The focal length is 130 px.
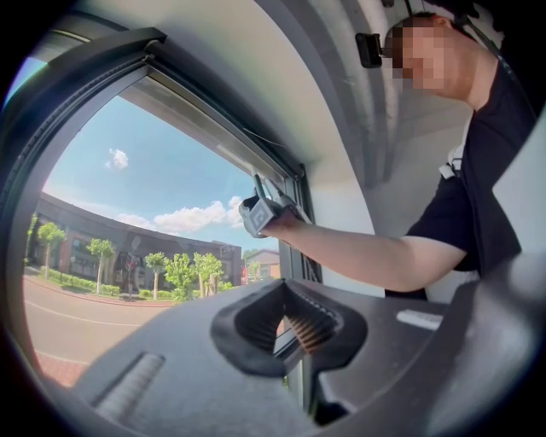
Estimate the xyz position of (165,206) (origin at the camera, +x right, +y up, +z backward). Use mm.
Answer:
(-318, 32, -293)

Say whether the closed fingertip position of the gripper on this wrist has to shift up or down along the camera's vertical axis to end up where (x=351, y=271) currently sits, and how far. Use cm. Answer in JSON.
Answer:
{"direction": "down", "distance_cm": 4.8}

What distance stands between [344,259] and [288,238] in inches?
4.59

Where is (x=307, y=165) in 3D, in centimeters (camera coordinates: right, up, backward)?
(16.7, 29.5, -68.5)

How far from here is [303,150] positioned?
0.622m

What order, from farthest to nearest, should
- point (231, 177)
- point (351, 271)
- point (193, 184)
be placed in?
point (231, 177) > point (193, 184) > point (351, 271)

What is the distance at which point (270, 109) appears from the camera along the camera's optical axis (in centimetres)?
41.4

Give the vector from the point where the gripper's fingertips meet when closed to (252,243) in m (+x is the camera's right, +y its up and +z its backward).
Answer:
(-0.110, -0.051, -0.389)

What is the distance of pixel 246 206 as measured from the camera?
0.303m

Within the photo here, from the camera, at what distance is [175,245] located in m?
0.297

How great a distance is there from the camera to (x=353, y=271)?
0.676 ft

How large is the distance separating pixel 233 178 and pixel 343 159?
1.759 ft

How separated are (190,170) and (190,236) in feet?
0.722

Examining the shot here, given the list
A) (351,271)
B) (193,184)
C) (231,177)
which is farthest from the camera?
(231,177)

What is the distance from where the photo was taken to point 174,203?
12.42 inches

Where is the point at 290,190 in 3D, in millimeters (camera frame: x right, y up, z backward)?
(63, 133, -630)

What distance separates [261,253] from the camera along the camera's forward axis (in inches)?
20.51

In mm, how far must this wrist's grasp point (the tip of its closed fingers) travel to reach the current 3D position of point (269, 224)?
169

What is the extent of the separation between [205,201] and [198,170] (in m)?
0.116

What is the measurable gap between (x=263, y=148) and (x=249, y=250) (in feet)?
1.311

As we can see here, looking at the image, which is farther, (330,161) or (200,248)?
(330,161)

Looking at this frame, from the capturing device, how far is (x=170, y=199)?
1.007 ft

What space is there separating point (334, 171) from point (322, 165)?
0.273 feet

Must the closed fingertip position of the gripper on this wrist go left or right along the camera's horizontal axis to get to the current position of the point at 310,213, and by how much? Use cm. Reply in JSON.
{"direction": "right", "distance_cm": 14.8}

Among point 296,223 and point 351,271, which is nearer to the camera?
point 351,271

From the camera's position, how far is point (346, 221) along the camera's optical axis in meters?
0.501
